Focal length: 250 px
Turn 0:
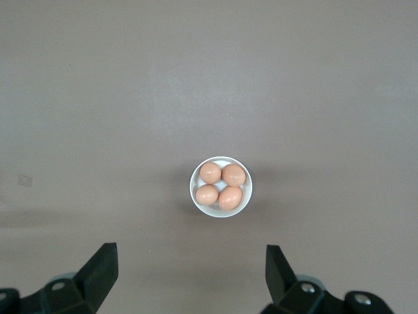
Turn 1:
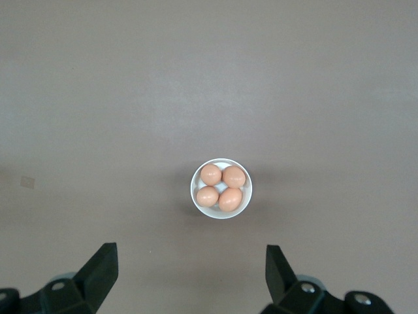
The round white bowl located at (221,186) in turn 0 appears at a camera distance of 51.3 centimetres.
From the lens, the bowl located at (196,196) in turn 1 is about 49.3 centimetres away.
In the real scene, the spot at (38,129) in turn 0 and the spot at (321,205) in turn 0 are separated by 61.4 centimetres, point to point.
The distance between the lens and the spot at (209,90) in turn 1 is 51.8 centimetres.
